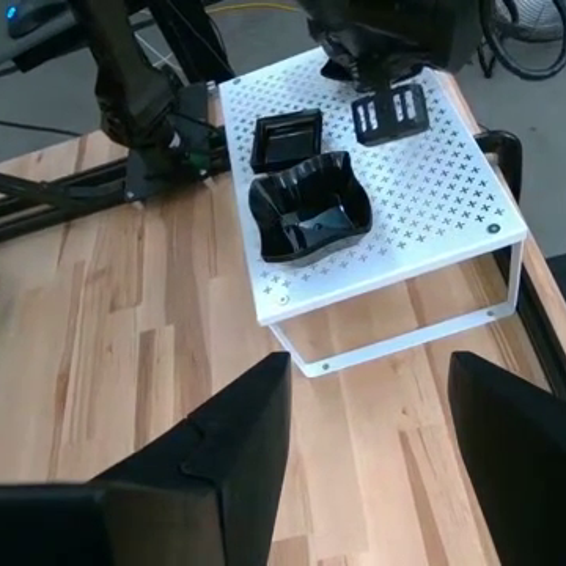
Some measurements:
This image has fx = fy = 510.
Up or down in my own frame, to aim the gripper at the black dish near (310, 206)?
down
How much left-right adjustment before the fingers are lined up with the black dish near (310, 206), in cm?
2.7 left
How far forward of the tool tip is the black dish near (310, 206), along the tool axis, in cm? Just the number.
33.0
